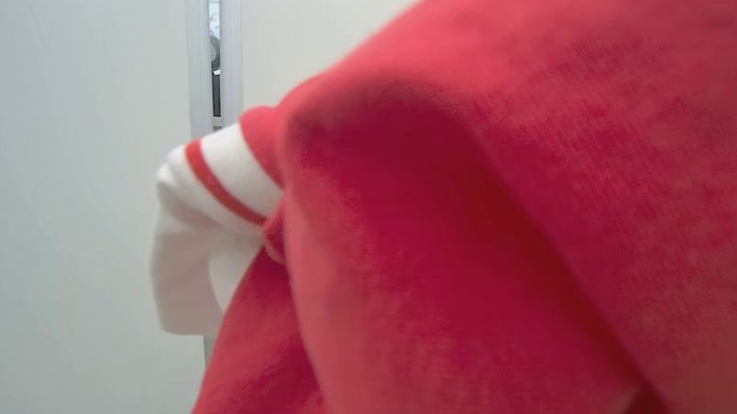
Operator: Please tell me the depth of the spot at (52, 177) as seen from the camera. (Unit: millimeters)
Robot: 771 millimeters, roughly.
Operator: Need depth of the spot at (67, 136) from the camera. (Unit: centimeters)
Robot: Roughly 77.1 centimeters from the viewpoint.
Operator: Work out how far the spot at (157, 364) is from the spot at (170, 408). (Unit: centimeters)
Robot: 8.7 centimeters or so.
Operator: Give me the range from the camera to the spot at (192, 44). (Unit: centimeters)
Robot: 81.5 centimeters from the camera.
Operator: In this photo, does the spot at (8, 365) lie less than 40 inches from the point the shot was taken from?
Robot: yes
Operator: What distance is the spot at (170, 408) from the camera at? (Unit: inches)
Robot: The depth is 33.9 inches.
